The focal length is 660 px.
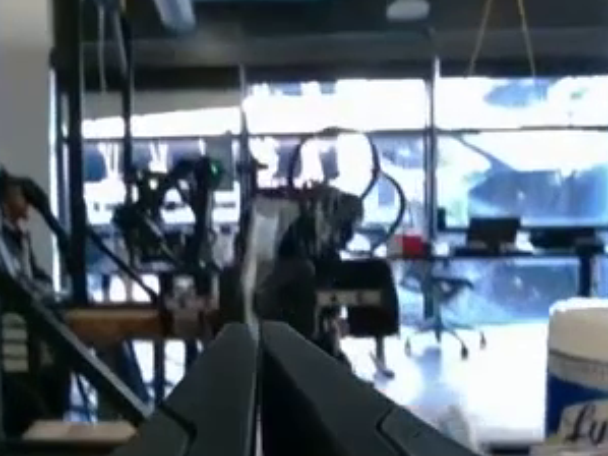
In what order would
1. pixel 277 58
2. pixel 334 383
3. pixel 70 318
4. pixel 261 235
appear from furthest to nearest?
pixel 277 58
pixel 70 318
pixel 261 235
pixel 334 383

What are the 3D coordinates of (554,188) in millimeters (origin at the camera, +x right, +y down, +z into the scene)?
(1583, -253, 4540)

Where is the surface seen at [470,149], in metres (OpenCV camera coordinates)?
(1.049, -0.503, 4.473)

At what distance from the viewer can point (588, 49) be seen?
14.690 ft

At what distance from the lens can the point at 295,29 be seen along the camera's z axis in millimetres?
4315

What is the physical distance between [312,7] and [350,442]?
4.477 m

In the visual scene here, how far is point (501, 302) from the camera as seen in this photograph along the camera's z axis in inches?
157.28

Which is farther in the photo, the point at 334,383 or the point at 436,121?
the point at 436,121

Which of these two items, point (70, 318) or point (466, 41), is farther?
point (466, 41)

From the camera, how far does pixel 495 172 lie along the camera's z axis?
14.745ft

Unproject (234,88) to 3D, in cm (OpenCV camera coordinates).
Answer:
(-46.2, -90.6, 430.0)

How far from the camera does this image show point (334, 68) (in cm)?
435.8

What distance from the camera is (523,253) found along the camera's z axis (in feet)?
12.920

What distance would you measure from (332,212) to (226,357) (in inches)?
17.00

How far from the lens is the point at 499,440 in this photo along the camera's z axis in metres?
0.768

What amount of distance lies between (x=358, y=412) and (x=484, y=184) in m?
4.577

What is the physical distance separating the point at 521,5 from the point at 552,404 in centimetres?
434.3

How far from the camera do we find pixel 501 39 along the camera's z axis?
4436 mm

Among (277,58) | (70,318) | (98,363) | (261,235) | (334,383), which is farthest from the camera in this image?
(277,58)

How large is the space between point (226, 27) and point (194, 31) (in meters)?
0.212

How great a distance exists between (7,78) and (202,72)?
4.131 ft

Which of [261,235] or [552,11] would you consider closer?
[261,235]

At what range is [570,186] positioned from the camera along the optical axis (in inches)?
179.10
